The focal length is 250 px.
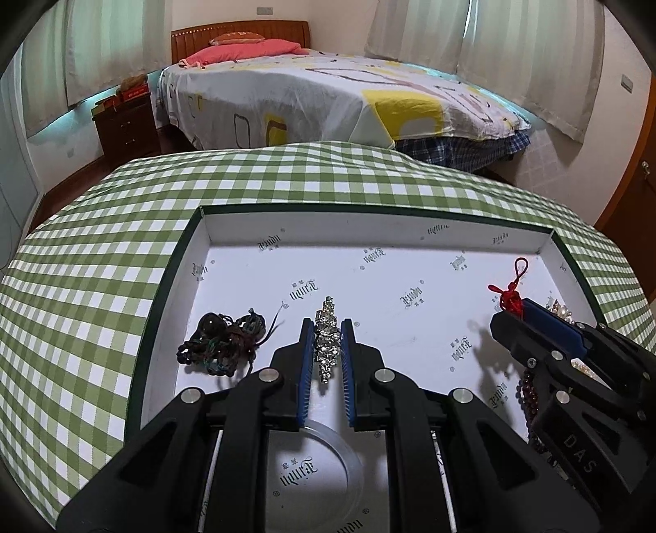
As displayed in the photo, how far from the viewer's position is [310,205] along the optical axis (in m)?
0.164

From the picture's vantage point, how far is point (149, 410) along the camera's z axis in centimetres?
8.0

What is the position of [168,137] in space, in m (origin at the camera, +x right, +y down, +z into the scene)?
(-1.270, -1.019, 1.530)

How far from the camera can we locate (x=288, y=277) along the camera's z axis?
16.2 cm

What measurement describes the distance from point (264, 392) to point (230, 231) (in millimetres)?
127

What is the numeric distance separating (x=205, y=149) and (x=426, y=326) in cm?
107.0

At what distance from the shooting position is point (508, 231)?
0.181m

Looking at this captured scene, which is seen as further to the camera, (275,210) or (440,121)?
(440,121)

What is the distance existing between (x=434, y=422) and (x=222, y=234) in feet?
0.557

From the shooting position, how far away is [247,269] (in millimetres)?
163

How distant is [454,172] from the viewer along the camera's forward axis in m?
0.340

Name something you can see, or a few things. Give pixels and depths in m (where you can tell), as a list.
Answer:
- dark tangled cord bracelet (224,342)
- clear bangle (320,463)
- bed (328,94): 0.335 m

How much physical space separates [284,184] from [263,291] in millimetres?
123

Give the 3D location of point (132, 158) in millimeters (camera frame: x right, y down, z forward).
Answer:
(-1416, -768, 1300)

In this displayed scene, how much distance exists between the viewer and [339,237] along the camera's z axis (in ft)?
0.587

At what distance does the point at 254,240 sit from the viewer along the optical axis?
0.177 meters

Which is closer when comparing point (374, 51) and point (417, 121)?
point (417, 121)

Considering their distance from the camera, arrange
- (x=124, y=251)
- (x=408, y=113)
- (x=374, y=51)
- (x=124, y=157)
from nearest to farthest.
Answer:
(x=124, y=251)
(x=408, y=113)
(x=124, y=157)
(x=374, y=51)
